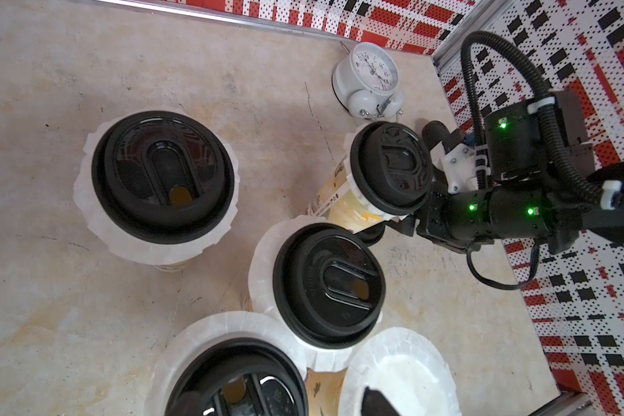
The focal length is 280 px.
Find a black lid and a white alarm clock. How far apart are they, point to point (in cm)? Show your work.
Black lid: pixel (162, 172), depth ≈ 18.0 cm
White alarm clock: pixel (364, 75), depth ≈ 49.9 cm
Offset in the image plane ≈ 32.5 cm
Depth offset = 49.9 − 18.0 = 31.9 cm
Total distance = √(offset in the image plane² + depth offset²) = √(32.5² + 31.9²) = 45.5 cm
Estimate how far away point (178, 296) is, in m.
0.34
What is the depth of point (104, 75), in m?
0.38
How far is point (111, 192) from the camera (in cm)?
17.0
